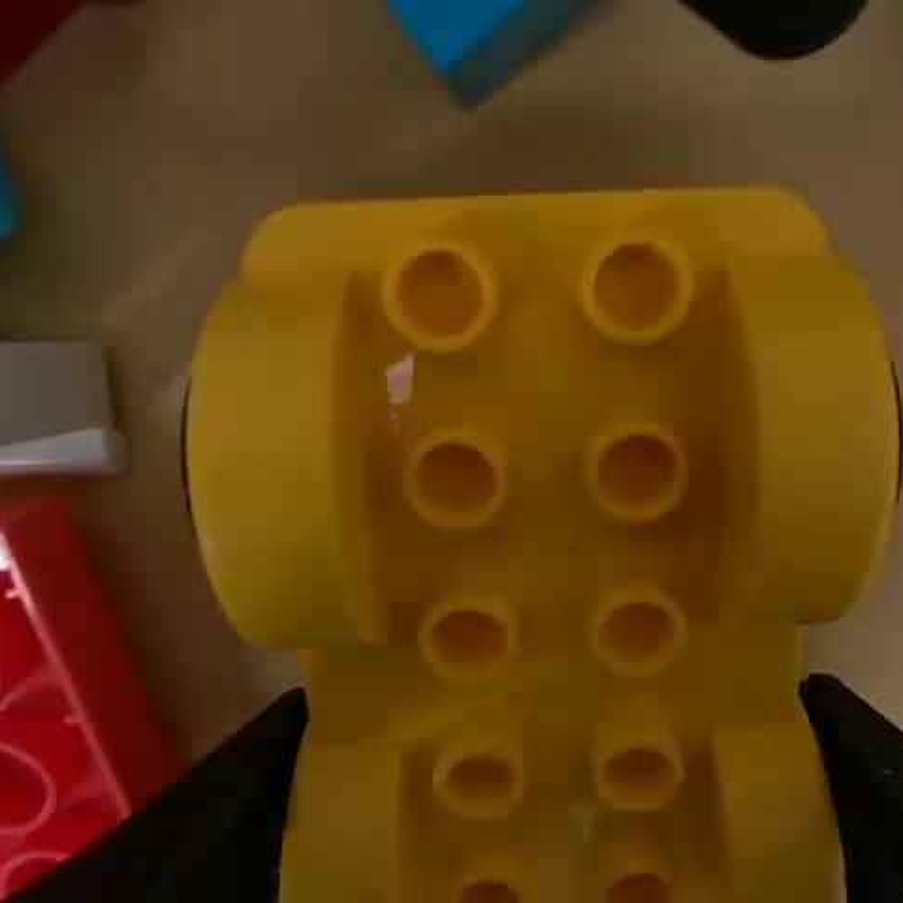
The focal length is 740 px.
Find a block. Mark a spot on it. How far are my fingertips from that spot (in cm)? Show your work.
Where the fingertips would meet: pixel (558, 725), depth ≈ 9.5 cm
Block: pixel (538, 433), depth ≈ 6.2 cm
Ahead = object depth − fingertip depth = 6.2 − 9.5 = -3.3 cm
Right of the fingertips ≈ -0.2 cm
Down from the fingertips ≈ -3.7 cm
Distance = √(ahead² + right² + down²) = √((-3.3)² + (-0.2)² + (-3.7)²) = 5.0 cm
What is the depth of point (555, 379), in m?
0.061
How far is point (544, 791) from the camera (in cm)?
7.2
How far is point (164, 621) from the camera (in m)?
0.095
